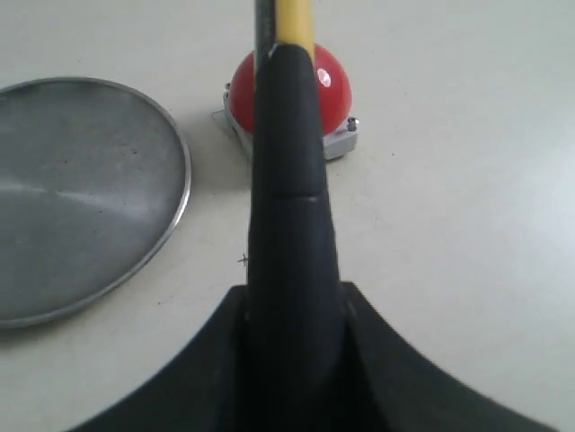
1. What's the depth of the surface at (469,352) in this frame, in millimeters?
273 mm
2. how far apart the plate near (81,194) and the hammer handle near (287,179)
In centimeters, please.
26.0 cm
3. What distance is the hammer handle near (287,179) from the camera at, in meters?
0.098 m
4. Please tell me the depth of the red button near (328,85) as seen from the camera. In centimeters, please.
30.2 cm
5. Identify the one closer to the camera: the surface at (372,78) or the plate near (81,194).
The plate near (81,194)
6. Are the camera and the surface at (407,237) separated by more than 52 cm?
Nope
